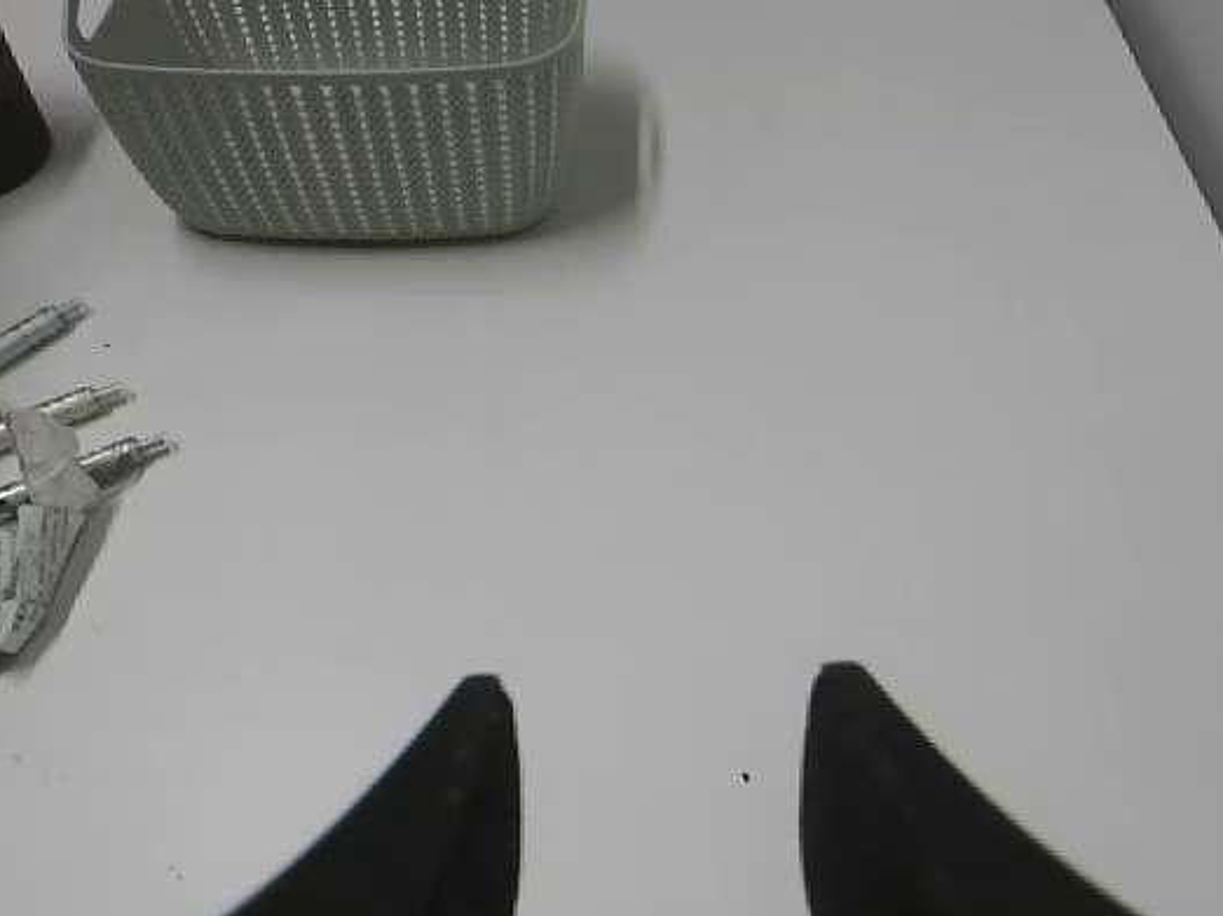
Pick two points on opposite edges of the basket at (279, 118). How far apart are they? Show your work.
Physical size ≈ 18.5 cm
Edge pixels: (108, 120), (572, 120)
Size in pixels = 572 − 108 = 464 px
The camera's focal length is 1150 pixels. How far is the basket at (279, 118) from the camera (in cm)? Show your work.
Distance from the camera = focal length × physical size ÷ size in pixels = 1150 × 18.5 ÷ 464 = 45.9 cm
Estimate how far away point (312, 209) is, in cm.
49.3
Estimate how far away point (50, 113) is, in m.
0.575
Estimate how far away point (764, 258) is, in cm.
50.8
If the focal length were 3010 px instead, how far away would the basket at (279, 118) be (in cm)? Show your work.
Distance from the camera = focal length × physical size ÷ size in pixels = 3010 × 18.5 ÷ 464 = 120.0 cm
